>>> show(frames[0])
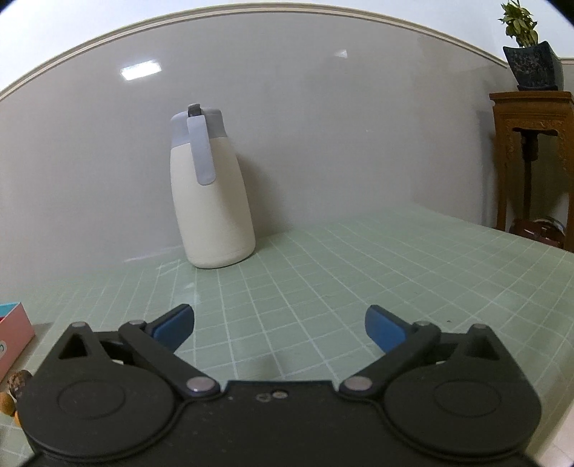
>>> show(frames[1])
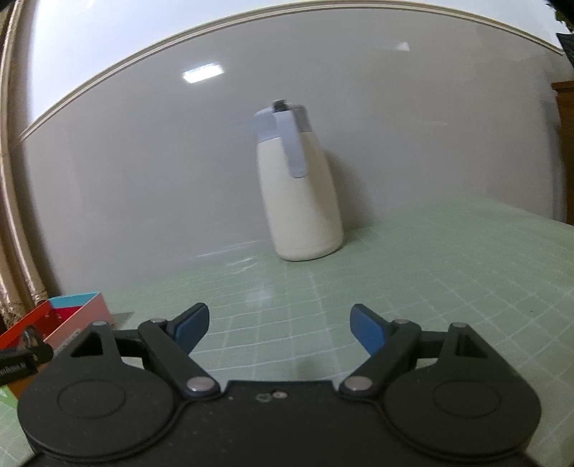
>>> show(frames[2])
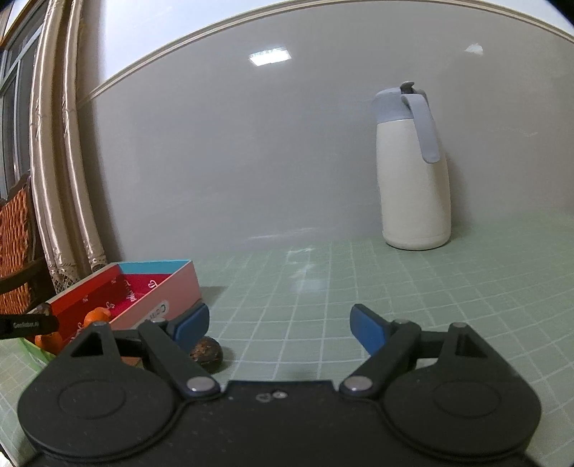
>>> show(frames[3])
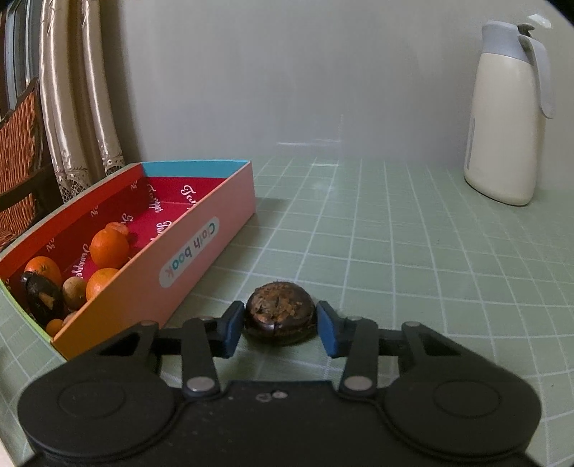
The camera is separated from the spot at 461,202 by twenty-eight centimetres.
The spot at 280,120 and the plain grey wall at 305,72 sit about ten centimetres from each other.
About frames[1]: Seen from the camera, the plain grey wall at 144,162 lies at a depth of fifty-three centimetres.
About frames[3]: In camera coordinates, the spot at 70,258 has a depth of twenty-two centimetres.
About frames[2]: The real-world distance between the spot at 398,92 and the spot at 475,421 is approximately forty-one centimetres.
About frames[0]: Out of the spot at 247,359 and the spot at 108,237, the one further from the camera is the spot at 108,237.
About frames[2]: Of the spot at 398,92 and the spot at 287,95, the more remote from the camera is the spot at 287,95.
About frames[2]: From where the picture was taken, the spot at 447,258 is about thirty-four centimetres away.
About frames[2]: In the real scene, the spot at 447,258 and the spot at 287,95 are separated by forty-two centimetres, point to point.
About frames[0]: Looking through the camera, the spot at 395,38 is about fifty-one centimetres away.
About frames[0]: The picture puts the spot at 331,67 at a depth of fifty centimetres.
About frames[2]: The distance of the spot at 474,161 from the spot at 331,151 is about thirty-one centimetres.
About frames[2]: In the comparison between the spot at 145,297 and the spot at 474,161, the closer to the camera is the spot at 145,297.
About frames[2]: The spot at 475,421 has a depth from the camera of four centimetres.
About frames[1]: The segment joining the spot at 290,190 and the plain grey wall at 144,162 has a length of thirty-six centimetres.
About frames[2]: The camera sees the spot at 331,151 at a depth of forty-nine centimetres.
